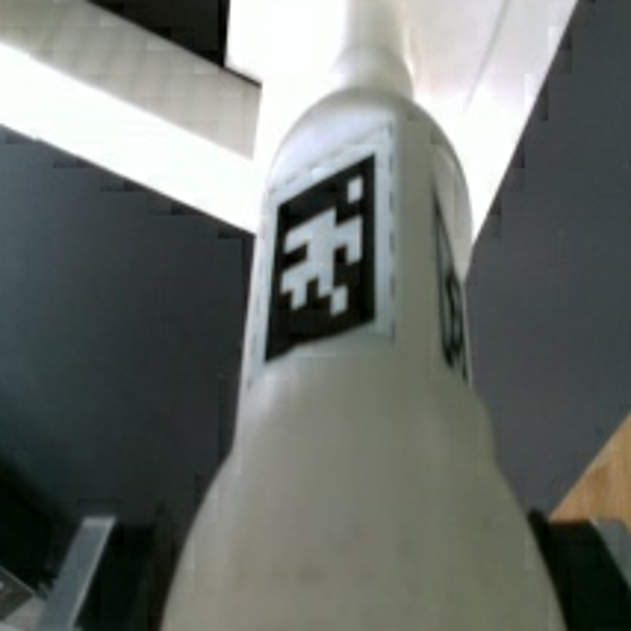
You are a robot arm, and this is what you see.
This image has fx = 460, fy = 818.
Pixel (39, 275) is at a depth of 10 inches.
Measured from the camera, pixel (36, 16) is 7 inches away.
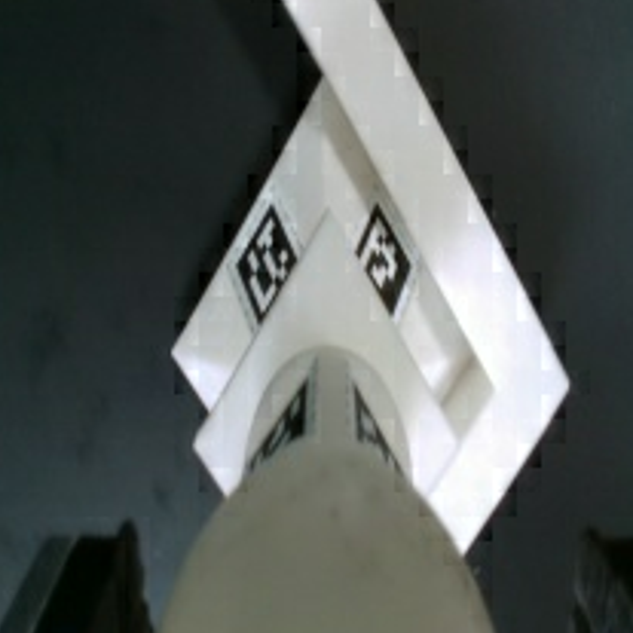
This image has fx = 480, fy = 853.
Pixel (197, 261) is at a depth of 8 inches.
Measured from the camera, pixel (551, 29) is 7 inches away.
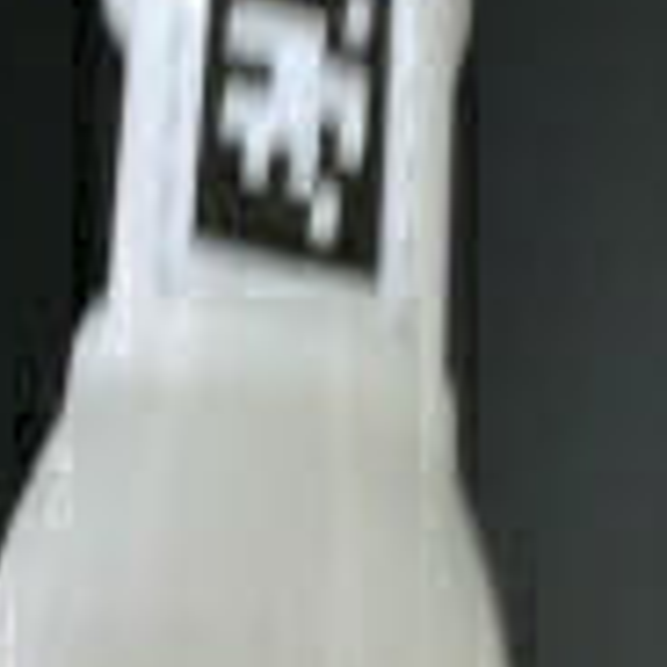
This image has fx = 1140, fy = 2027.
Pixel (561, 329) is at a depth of 7 inches.
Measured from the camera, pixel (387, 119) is 5 inches away.
